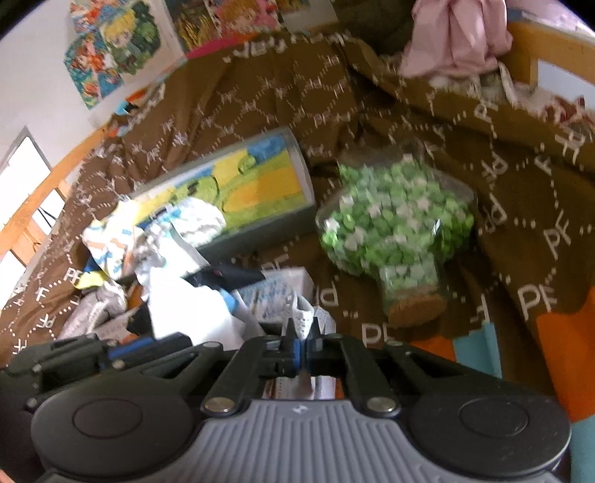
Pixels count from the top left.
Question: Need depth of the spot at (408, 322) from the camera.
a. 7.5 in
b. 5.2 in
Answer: a

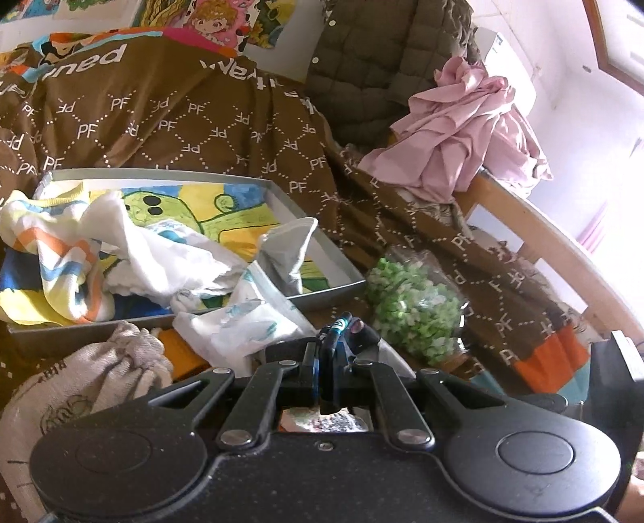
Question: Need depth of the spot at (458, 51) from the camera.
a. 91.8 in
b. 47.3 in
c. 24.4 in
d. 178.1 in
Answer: c

